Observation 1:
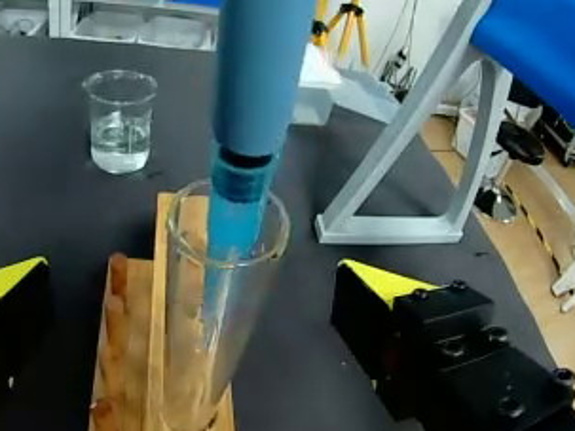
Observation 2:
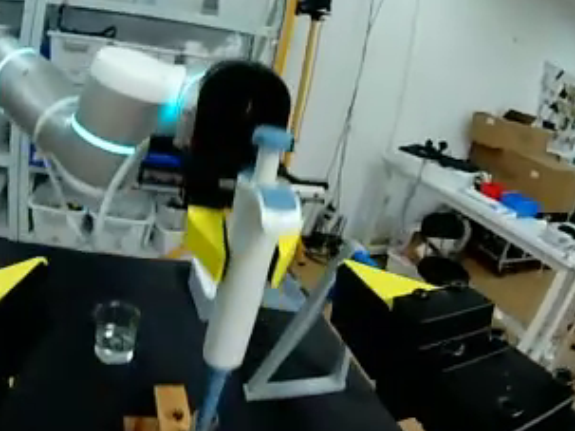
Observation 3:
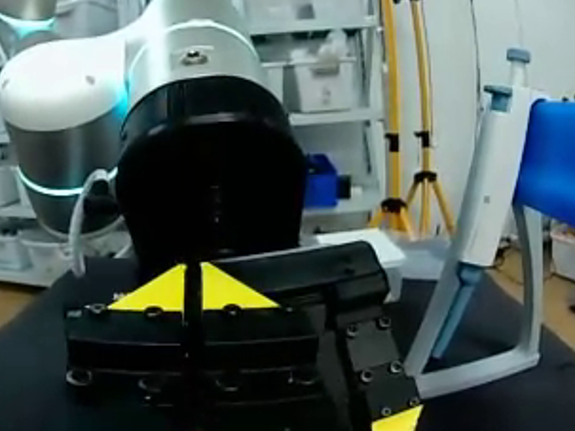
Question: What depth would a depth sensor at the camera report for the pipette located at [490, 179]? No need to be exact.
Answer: 24 cm.

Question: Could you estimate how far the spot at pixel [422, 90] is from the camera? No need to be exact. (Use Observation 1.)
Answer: The depth is 28 cm.

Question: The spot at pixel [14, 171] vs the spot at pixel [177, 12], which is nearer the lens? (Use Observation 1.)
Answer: The closer one is the spot at pixel [14, 171].

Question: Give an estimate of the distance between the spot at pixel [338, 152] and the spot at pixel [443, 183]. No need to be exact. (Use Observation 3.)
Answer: Estimated: 74 cm.

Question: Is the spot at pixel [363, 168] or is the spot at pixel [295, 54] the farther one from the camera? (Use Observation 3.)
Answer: The spot at pixel [363, 168] is further.

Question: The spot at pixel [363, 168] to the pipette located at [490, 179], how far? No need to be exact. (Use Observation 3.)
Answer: Roughly 213 cm.

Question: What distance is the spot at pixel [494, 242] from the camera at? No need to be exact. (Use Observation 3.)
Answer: The spot at pixel [494, 242] sits about 25 cm away.

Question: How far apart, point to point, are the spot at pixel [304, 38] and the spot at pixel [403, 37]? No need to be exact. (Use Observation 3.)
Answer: Just about 64 cm.

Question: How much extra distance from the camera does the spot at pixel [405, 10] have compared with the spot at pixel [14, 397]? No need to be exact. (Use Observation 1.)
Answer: About 208 cm.

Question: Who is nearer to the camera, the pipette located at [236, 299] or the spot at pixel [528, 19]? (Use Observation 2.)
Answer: The pipette located at [236, 299] is closer to the camera.

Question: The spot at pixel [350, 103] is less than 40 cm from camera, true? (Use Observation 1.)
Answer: Nope

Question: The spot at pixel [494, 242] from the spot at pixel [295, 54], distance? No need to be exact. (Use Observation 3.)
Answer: Somewhere around 156 cm.

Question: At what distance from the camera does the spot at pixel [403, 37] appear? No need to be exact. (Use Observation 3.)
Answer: About 215 cm from the camera.

